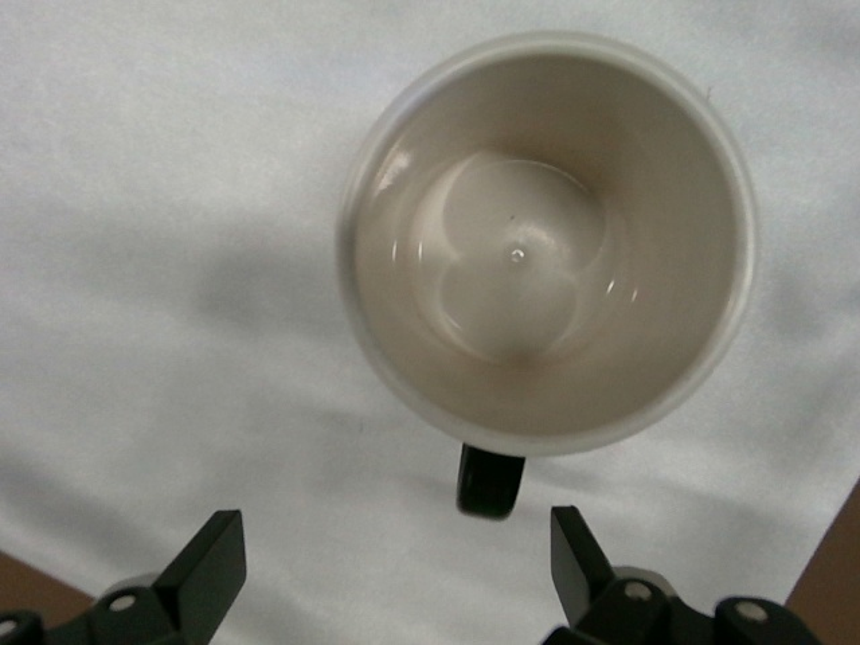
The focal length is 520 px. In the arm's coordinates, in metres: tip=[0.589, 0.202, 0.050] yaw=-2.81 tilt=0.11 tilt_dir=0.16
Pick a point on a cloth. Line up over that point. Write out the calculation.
Cloth: at (186, 375)
Spot straight below the gripper: (416, 465)
Error right in the image: about -0.095 m
Error up in the image: about 0.035 m
Image right, in the arm's axes = (cos(yaw), sin(yaw)) = (cos(-2.81), sin(-2.81)) = (-0.946, -0.326)
Image up, in the arm's axes = (-sin(yaw), cos(yaw)) = (0.326, -0.946)
Move = error right * image right + error up * image up = -0.095 * (-0.946, -0.326) + 0.035 * (0.326, -0.946) = (0.101, -0.002) m
Target = tip + move = (0.589, 0.202) + (0.101, -0.002) = (0.690, 0.200) m
Length of the move = sqrt(0.101^2 + (-0.002)^2) = 0.101 m
Lined up before moving (within 0.02 m)? 0.101 >= 0.02, so no
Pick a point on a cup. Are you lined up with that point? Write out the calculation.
Cup: at (547, 222)
Spot straight below the gripper: (416, 465)
Error right in the image: about 0.050 m
Error up in the image: about 0.094 m
Image right, in the arm's axes = (cos(yaw), sin(yaw)) = (cos(-2.81), sin(-2.81)) = (-0.946, -0.326)
Image up, in the arm's axes = (-sin(yaw), cos(yaw)) = (0.326, -0.946)
Move = error right * image right + error up * image up = 0.050 * (-0.946, -0.326) + 0.094 * (0.326, -0.946) = (-0.017, -0.105) m
Target = tip + move = (0.589, 0.202) + (-0.017, -0.105) = (0.572, 0.097) m
Length of the move = sqrt((-0.017)^2 + (-0.105)^2) = 0.106 m
Lined up (within 0.02 m)? 0.106 >= 0.02, so no
